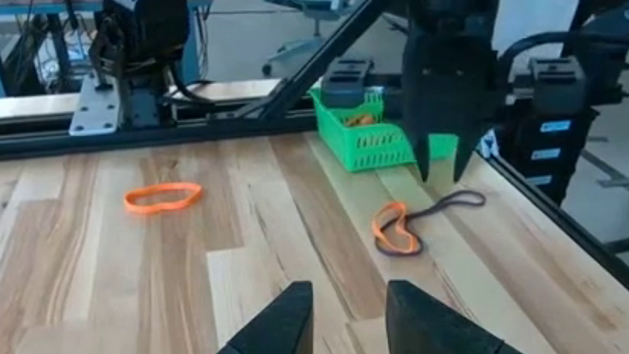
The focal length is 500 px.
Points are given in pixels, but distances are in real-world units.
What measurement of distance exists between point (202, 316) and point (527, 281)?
9.92 inches

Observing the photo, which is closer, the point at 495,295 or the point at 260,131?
the point at 495,295

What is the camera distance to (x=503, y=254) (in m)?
0.415

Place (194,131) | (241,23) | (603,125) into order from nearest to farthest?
(194,131) → (603,125) → (241,23)

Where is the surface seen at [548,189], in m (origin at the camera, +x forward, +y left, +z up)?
(0.741, -0.350, -0.020)

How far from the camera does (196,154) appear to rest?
1.812 ft

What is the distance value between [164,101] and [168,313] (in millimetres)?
291

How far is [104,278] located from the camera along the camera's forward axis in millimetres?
377

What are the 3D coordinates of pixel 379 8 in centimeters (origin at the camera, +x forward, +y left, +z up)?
(56.2, -7.1, 18.4)

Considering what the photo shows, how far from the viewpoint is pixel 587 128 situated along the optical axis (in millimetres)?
703

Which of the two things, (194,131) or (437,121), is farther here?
(194,131)

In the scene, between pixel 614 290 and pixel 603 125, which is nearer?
pixel 614 290

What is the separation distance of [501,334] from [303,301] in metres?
0.293

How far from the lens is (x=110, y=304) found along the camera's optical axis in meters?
0.353

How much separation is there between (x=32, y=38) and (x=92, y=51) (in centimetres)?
191.8

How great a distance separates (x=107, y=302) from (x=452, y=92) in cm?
28.4

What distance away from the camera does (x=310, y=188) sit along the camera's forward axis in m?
0.498

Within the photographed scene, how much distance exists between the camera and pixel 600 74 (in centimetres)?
68.7

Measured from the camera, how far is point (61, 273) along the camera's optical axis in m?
0.381

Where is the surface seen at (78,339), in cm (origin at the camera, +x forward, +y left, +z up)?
(32.4, 16.0, -11.0)

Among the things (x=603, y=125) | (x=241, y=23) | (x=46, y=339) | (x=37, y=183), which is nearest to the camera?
(x=46, y=339)

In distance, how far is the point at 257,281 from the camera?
37.8 centimetres

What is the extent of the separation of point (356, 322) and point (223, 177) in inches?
9.13
